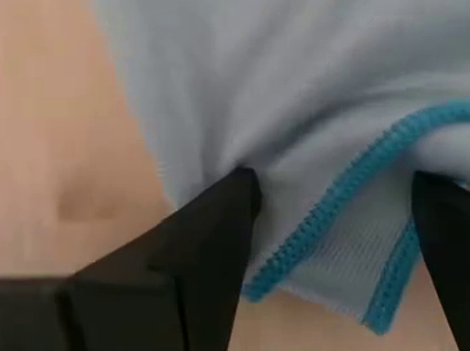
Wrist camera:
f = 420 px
Euclidean distance to the towel seen at (368,35) from fingertips (cm) = 4.2
